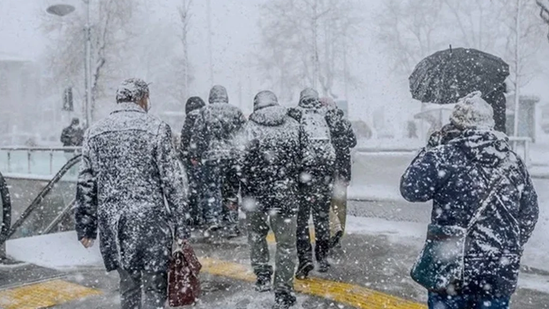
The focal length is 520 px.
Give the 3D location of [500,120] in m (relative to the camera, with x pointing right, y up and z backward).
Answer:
(2.96, 0.44, -6.68)

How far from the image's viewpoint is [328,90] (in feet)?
126

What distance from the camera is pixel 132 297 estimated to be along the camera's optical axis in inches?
137

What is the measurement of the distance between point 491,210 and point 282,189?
217cm

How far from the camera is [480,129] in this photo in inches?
106

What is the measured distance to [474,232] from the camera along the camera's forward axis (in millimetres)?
2632

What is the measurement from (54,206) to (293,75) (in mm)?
32840

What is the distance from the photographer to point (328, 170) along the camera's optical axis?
536 centimetres

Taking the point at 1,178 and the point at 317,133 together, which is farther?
the point at 1,178

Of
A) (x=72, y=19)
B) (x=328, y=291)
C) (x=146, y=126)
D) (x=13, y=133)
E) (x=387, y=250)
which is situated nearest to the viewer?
(x=146, y=126)

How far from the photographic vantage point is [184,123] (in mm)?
7919

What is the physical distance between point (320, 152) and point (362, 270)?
144 cm

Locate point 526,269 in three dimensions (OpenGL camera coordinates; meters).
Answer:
(2.79, -1.27, -5.64)

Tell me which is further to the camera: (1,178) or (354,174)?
(354,174)

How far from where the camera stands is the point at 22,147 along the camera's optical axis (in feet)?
50.8

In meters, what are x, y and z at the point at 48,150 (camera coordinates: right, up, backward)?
(-6.05, 0.11, -14.30)

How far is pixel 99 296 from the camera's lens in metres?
5.04

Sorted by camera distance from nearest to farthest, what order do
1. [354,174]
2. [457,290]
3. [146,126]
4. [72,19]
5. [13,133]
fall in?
1. [457,290]
2. [146,126]
3. [354,174]
4. [72,19]
5. [13,133]

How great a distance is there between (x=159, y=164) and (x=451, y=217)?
180 cm

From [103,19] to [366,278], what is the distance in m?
26.1

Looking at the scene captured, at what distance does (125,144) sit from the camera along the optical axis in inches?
131

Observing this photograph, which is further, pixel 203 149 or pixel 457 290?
pixel 203 149

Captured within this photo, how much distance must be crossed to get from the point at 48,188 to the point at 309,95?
16.9 feet
